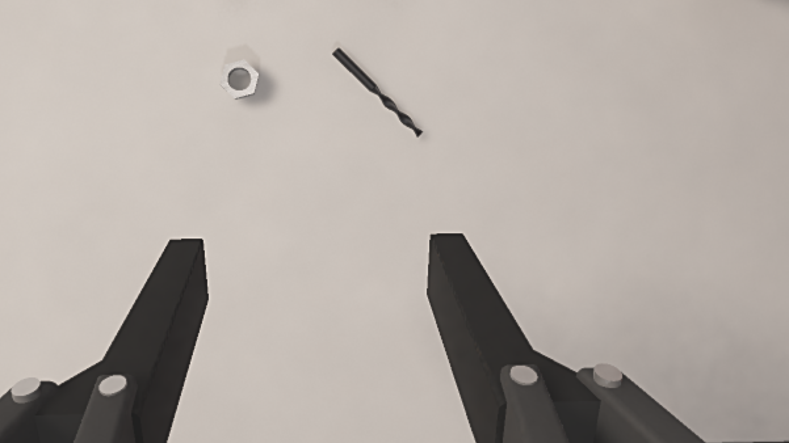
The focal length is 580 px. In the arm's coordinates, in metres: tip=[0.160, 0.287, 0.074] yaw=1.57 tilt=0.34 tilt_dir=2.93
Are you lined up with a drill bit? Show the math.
Drill bit: pixel (373, 88)
Where the gripper would land: (298, 215)
Offset right in the picture ≈ 0.036 m
Offset up in the picture ≈ 0.060 m
Picture right, in the arm's axes = (cos(yaw), sin(yaw)) = (cos(1.57), sin(1.57)) = (0.001, 1.000)
Picture up, in the arm's axes = (-sin(yaw), cos(yaw)) = (-1.000, 0.001)
Move = offset right × picture right + offset up × picture up = 0.036 × (0.001, 1.000) + 0.060 × (-1.000, 0.001) = (-0.060, 0.036) m
Target = tip + move = (0.160, 0.287) + (-0.060, 0.036) = (0.100, 0.323) m
Length of the move = √((-0.060)² + 0.036²) = 0.070 m
Lined up (within 0.02 m)? 0.070 ≥ 0.02, so no
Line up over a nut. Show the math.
Nut: pixel (230, 71)
Where the gripper would land: (298, 215)
Offset right in the picture ≈ -0.031 m
Offset up in the picture ≈ 0.068 m
Picture right, in the arm's axes = (cos(yaw), sin(yaw)) = (cos(1.57), sin(1.57)) = (0.001, 1.000)
Picture up, in the arm's axes = (-sin(yaw), cos(yaw)) = (-1.000, 0.001)
Move = offset right × picture right + offset up × picture up = -0.031 × (0.001, 1.000) + 0.068 × (-1.000, 0.001) = (-0.068, -0.031) m
Target = tip + move = (0.160, 0.287) + (-0.068, -0.031) = (0.092, 0.256) m
Length of the move = √((-0.068)² + (-0.031)²) = 0.075 m
Lined up already (within 0.02 m)? 0.075 ≥ 0.02, so no
